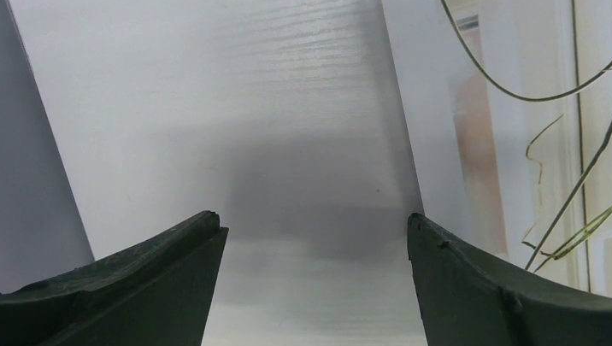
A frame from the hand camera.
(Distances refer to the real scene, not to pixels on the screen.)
Q1. Measure the straight-line distance from the point at 595,260 to the point at 493,43.
A1. 3.7 inches

Q2. Taking depth into account, what's the distance between the point at 371,178 and the point at 71,1?
A2. 5.4 inches

Q3. Is the point at 493,43 nearer than 7 inches to the camera or not?
A3. yes

